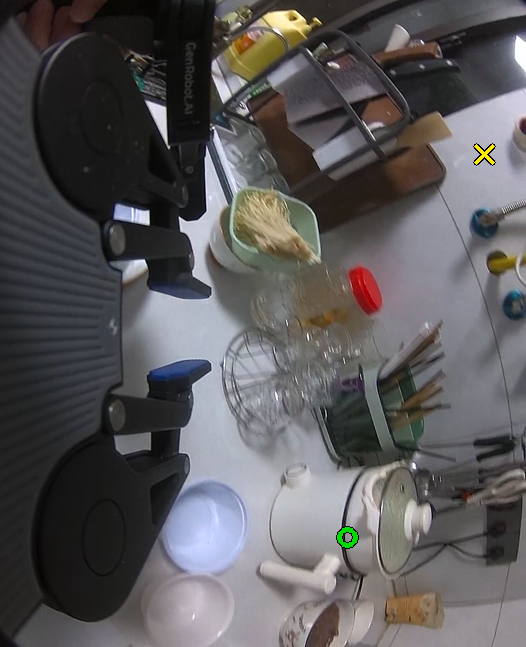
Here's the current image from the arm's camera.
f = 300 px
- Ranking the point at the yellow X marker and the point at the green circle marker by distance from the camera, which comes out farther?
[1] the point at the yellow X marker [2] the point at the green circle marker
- [1] the point at the yellow X marker
